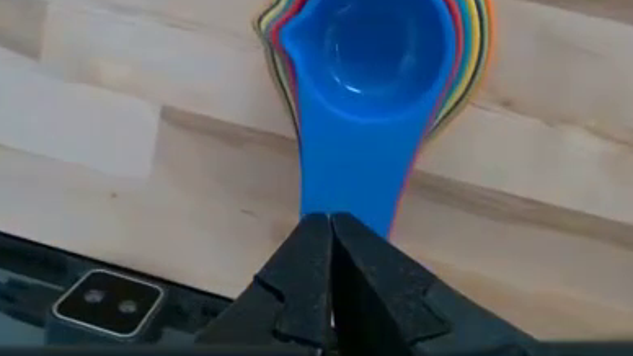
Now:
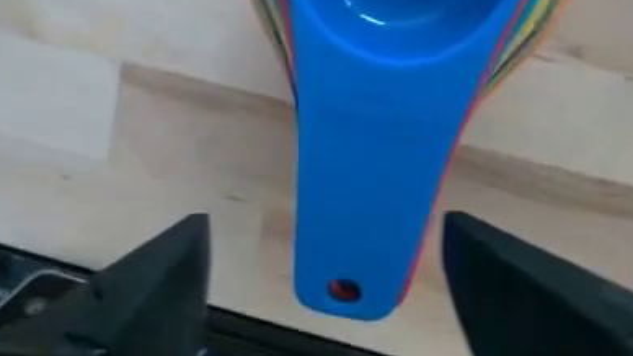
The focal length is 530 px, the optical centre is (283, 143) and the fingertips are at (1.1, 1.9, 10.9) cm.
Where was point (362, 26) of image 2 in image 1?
[347, 96]
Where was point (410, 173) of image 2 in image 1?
[376, 194]
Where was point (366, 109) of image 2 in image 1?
[348, 150]
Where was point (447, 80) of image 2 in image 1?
[401, 132]
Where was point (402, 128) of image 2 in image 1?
[371, 163]
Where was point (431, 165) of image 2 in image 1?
[391, 190]
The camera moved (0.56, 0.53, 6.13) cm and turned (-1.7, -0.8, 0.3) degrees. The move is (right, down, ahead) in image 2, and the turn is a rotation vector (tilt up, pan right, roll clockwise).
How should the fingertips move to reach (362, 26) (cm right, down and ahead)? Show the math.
In image 1: (347, 96)
Lens distortion: small
Corrected for the turn = (347, 96) rotated by (1.7, 0.8, -0.3) degrees = (354, 80)
Parallax in y = 80 - 26 = 54 px
Pixels from centre = 80 - 143 = -63 px
Depth = (focal length * move down - pixels from centre * move ahead) / parallax = (530 * 0.53 - (-63) * 6.13) / 54 = (280.9 - (-386.19)) / 54 = 667.09 / 54 = 12.4 cm
Right of the camera = (x - centre x) * depth / focal length = (362 - 283) * 12.4 / 530 = 1.8 cm
Down from the camera = (y - centre y) * depth / focal length = (26 - 143) * 12.4 / 530 = -2.7 cm
From the fingertips = (right, down, depth) - fingertips = (1.8, -2.7, 12.4) - (1.1, 1.9, 10.9) = (0.7, -4.6, 1.5) cm
Between the fingers? no
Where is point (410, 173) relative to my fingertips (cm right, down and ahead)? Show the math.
In image 1: (376, 194)
Lens distortion: small
Corrected for the turn = (376, 194) rotated by (1.7, 0.8, -0.3) degrees = (384, 178)
Parallax in x = 384 - 410 = -26 px
Pixels from centre = 384 - 283 = 101 px
Depth = (focal length * move right - pixels from centre * move ahead) / parallax = (530 * 0.56 - 101 * 6.13) / (-26) = (296.8 - 619.13) / (-26) = -322.33 / (-26) = 12.4 cm
Right of the camera = (x - centre x) * depth / focal length = (410 - 283) * 12.4 / 530 = 3.0 cm
Down from the camera = (y - centre y) * depth / focal length = (173 - 143) * 12.4 / 530 = 0.7 cm
From the fingertips = (right, down, depth) - fingertips = (3.0, 0.7, 12.4) - (1.1, 1.9, 10.9) = (1.9, -1.2, 1.5) cm
Between the fingers? no
